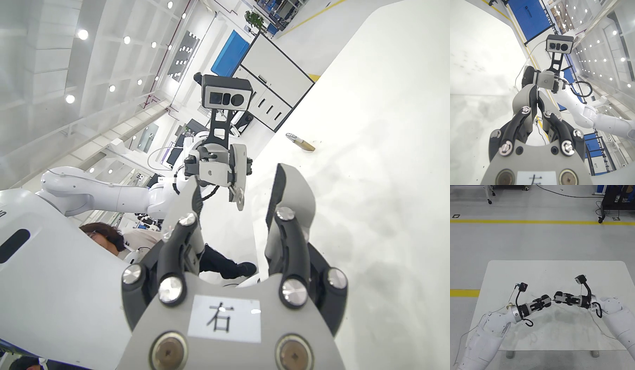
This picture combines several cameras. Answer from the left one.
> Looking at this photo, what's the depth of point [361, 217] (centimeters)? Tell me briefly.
The camera is separated from point [361, 217] by 21.8 cm.
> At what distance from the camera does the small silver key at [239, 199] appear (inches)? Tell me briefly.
The distance from the camera to the small silver key at [239, 199] is 10.1 in.
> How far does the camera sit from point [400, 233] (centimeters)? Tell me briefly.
The distance between the lens and point [400, 233] is 17.0 cm.
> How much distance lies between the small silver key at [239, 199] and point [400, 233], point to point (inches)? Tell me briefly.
distance from the small silver key at [239, 199] to point [400, 233] is roughly 7.6 in
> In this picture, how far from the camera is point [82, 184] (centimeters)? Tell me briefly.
Point [82, 184] is at a depth of 45.4 cm.
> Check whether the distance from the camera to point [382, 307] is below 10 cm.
Nope.
